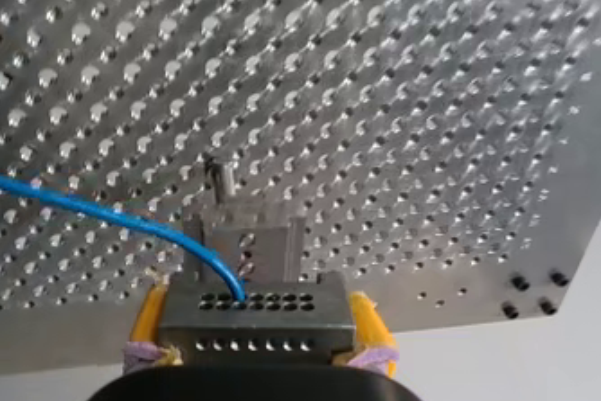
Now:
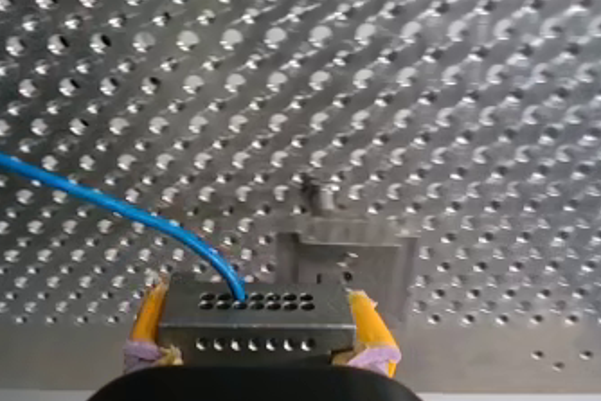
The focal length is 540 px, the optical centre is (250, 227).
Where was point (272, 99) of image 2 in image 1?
[169, 86]
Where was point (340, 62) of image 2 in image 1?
[231, 50]
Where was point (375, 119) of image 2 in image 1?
[267, 101]
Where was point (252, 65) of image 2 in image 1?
[148, 55]
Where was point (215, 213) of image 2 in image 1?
[123, 196]
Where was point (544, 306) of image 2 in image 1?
[424, 254]
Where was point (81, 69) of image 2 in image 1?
out of view
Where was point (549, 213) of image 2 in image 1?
[423, 174]
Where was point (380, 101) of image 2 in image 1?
[270, 85]
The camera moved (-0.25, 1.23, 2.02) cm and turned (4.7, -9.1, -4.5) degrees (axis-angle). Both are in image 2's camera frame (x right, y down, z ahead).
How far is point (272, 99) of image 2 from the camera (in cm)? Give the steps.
Match in image 1: (169, 86)
Lens distortion: small
With the camera's turn undone = (169, 86) rotated by (-4.7, 9.1, 4.5) degrees = (265, 131)
Disparity in y = 131 − 99 = 32 px
Pixels from centre = 131 − 227 = -96 px
Depth = (focal length × move down − pixels from centre × move ahead) / disparity = (540 × 1.23 − (-96) × 2.02) / 32 = (664.2 − (-193.92)) / 32 = 858.12 / 32 = 26.8 cm
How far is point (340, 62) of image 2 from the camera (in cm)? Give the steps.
Match in image 1: (231, 50)
Lens distortion: small
With the camera's turn undone = (231, 50) rotated by (-4.7, 9.1, 4.5) degrees = (329, 99)
Disparity in y = 99 − 62 = 37 px
Pixels from centre = 99 − 227 = -128 px
Depth = (focal length × move down − pixels from centre × move ahead) / disparity = (540 × 1.23 − (-128) × 2.02) / 37 = (664.2 − (-258.56)) / 37 = 922.76 / 37 = 24.9 cm
